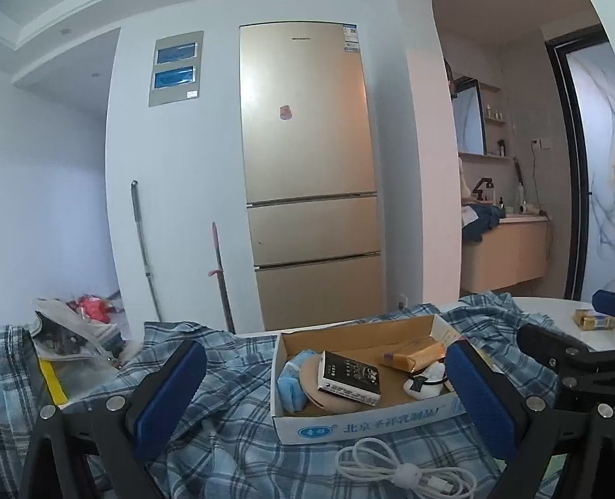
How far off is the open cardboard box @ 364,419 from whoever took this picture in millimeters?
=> 223 millimeters
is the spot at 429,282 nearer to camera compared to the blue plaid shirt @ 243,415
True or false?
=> false
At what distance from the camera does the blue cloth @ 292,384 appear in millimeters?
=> 274 millimeters
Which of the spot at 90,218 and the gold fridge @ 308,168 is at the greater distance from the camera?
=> the spot at 90,218
